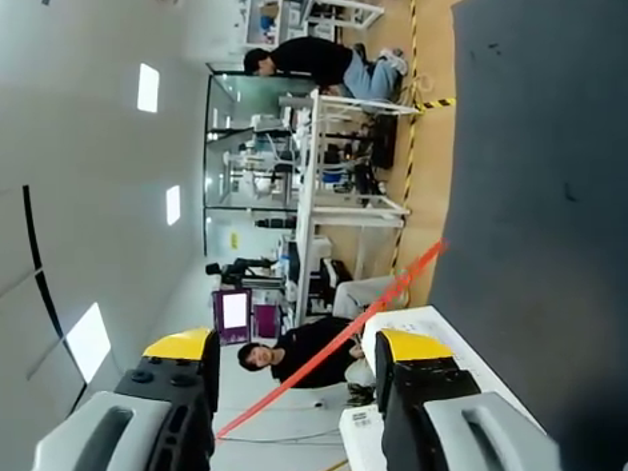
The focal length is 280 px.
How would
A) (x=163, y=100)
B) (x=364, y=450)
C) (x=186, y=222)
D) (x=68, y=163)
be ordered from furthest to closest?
(x=186, y=222), (x=163, y=100), (x=68, y=163), (x=364, y=450)

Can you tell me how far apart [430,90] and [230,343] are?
2.734 metres

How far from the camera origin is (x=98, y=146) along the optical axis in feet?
6.504

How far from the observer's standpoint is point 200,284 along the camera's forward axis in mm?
4984

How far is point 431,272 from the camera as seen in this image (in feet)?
5.402

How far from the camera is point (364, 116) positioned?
108.39 inches

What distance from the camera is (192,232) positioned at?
18.694 feet

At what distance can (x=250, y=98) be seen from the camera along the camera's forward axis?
212.49 inches

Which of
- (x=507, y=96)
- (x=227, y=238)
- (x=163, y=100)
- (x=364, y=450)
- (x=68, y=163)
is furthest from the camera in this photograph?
(x=227, y=238)

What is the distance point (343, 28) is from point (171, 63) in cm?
266.1

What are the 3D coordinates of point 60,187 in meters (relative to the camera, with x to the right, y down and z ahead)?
(-1.993, -0.329, 1.522)

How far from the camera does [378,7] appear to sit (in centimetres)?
197.0

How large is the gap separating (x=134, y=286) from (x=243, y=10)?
433.5 centimetres

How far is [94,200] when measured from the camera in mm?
2057

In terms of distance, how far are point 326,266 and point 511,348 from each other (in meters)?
3.257

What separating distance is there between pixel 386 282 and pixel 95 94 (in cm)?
297.4

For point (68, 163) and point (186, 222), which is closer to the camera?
point (68, 163)

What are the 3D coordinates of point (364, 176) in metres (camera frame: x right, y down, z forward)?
(0.498, -0.567, 2.679)

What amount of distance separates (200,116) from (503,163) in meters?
6.172

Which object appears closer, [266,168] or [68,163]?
[68,163]

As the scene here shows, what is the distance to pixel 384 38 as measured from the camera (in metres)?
2.089

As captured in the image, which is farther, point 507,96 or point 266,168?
point 266,168

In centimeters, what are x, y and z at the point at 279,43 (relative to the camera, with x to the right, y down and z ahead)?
(-47.9, -280.9, 341.8)
